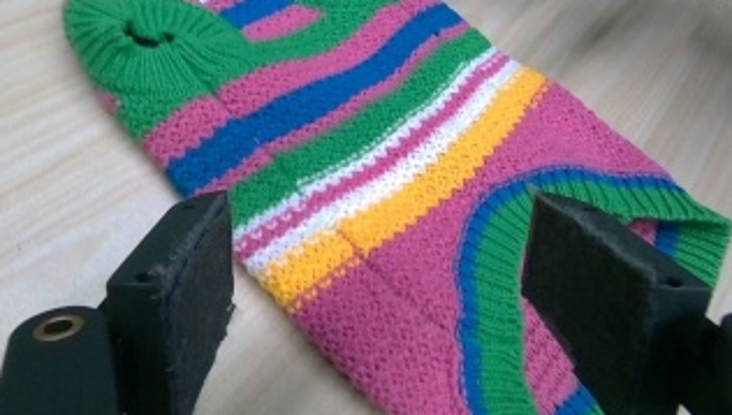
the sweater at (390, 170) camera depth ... 19 cm
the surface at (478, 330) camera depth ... 16 cm
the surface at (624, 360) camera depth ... 8 cm
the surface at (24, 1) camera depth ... 19 cm
